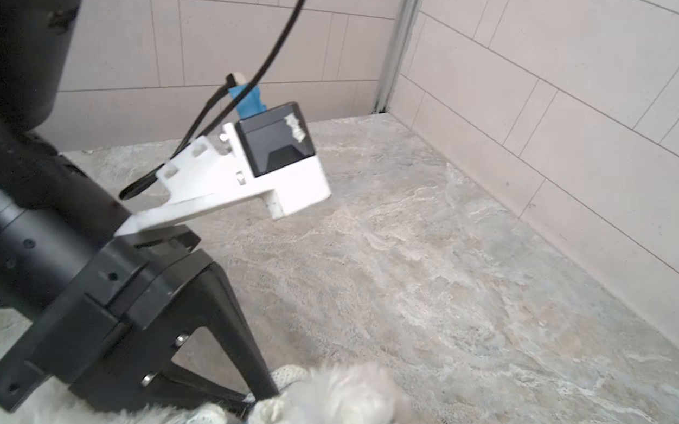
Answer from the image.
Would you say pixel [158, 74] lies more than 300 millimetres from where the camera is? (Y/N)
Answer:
Y
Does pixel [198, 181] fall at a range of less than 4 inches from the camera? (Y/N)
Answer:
N
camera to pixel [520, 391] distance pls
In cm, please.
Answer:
38.2
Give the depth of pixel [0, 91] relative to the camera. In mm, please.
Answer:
127
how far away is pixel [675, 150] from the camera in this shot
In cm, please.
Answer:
47.6
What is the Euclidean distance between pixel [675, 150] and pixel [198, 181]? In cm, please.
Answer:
60.5
